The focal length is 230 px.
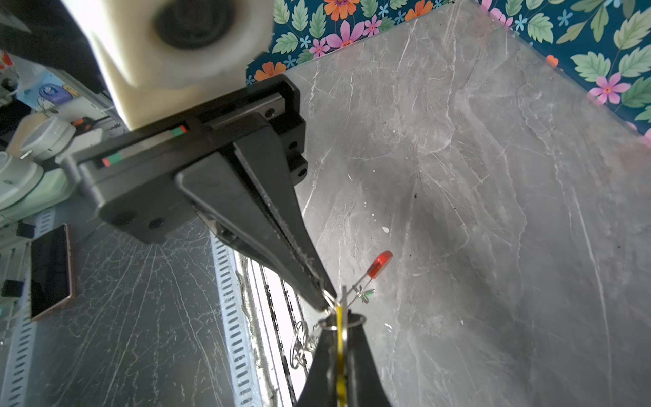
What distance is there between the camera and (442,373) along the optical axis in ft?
1.084

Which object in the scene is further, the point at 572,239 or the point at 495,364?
the point at 572,239

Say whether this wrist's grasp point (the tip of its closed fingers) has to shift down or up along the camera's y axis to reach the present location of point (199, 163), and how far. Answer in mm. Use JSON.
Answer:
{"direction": "up", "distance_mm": 63}

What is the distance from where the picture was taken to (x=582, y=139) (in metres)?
0.451

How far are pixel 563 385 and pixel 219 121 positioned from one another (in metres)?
0.496

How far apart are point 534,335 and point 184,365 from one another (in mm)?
538

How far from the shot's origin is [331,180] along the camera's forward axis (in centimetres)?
47.5

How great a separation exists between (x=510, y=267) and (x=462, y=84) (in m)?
0.391

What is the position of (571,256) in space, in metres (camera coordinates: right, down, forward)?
(0.373, 0.093, 0.372)

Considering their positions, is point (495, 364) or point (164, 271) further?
point (164, 271)

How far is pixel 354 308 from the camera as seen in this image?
1.236ft

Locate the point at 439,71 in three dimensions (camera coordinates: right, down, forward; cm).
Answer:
(24.1, -28.7, 56.2)

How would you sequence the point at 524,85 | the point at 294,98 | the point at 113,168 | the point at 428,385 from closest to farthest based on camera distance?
the point at 113,168, the point at 294,98, the point at 428,385, the point at 524,85

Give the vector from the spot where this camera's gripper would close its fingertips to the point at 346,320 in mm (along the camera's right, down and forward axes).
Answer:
(3, -7, -9)

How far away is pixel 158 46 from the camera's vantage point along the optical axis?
47 millimetres

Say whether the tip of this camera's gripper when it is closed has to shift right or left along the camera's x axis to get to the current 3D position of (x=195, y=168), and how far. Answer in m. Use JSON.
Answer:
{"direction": "left", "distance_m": 0.057}

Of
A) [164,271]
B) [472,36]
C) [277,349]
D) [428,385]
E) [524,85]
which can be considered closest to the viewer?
[428,385]

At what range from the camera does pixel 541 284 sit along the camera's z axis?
0.361 meters

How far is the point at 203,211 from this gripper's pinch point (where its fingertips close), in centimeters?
7.4

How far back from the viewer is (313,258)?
103 mm

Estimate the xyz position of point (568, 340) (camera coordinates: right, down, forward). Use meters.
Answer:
(0.326, 0.196, 0.330)

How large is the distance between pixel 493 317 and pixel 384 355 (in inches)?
6.91

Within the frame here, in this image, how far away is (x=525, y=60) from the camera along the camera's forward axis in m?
0.548

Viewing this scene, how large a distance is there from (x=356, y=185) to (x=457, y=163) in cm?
20.5

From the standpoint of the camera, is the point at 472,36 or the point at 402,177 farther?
the point at 472,36

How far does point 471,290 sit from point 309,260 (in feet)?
1.199

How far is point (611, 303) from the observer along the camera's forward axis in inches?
13.45
